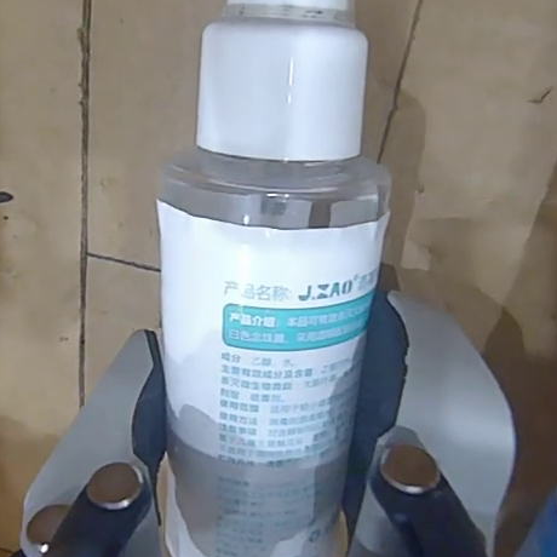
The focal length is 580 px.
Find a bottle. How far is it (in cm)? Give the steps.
Pixel: (275, 208)
Edge pixels: (161, 188), (386, 221)
Apparent span = √((386 - 161)² + (221 - 188)²) = 227 px
True span ≈ 3.7 cm
Depth = focal length × true span / apparent span = 580 × 3.7 / 227 = 9.5 cm
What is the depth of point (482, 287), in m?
0.12
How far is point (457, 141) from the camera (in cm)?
11.0
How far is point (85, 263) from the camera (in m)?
0.14
